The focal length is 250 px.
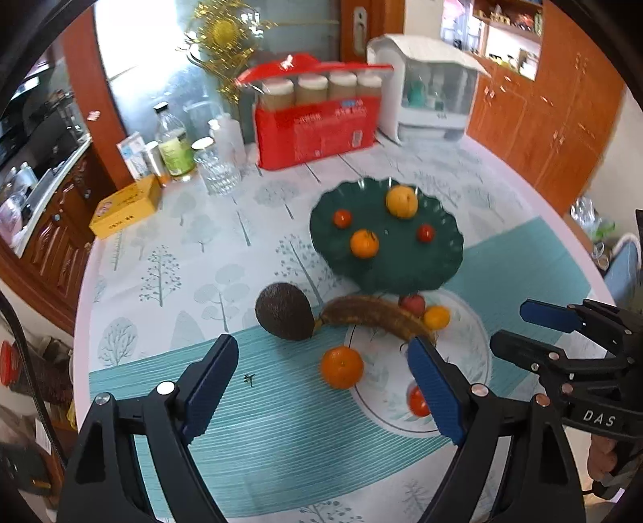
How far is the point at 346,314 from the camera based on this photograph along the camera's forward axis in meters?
0.28

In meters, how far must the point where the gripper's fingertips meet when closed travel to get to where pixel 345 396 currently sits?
0.16

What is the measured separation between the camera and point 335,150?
1.668ft

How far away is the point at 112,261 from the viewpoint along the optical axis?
370 millimetres

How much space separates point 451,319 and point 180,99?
0.73 metres

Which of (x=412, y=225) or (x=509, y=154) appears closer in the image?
(x=412, y=225)

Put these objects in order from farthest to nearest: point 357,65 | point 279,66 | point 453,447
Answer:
point 357,65, point 279,66, point 453,447

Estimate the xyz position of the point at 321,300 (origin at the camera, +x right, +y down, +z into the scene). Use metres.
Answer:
(0.002, 0.037, 0.322)

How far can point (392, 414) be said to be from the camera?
237mm

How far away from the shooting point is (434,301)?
31.5 cm

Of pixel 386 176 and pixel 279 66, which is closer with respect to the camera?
pixel 279 66

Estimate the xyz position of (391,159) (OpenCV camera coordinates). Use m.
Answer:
(0.167, -0.266, 0.520)

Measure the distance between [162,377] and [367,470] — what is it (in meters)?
0.28

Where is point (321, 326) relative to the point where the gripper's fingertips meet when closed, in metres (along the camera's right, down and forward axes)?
(0.002, 0.032, 0.170)

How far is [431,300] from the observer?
0.32 metres

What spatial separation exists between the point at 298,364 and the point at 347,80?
497 mm

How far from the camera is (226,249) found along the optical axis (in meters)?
0.37

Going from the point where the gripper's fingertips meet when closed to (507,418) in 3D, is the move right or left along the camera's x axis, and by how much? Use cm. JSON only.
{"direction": "right", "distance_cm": 6.3}

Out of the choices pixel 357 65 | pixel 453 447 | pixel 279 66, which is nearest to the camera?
pixel 453 447

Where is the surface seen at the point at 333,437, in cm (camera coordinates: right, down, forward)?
(1.5, 18.0, 22.6)

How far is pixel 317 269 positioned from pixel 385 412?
0.21 m

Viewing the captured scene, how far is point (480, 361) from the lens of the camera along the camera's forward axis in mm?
263

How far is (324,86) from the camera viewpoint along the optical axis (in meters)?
0.37

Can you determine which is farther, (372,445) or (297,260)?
(297,260)

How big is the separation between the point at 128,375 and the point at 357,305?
33.9 cm

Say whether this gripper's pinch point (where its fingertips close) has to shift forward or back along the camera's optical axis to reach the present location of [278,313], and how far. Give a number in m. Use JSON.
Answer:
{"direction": "forward", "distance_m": 0.122}

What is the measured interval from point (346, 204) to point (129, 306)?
1.335 feet
